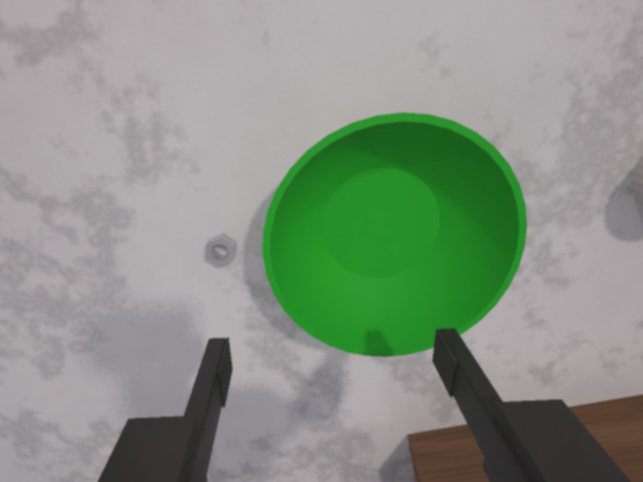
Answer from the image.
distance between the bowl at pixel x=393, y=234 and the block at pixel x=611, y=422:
16.4 cm.
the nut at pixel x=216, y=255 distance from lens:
18.5 cm.
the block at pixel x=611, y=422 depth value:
21.9 cm.
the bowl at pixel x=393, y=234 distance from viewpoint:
18.4 cm.
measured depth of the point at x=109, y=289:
19.3 cm.
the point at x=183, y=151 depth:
17.0 cm.
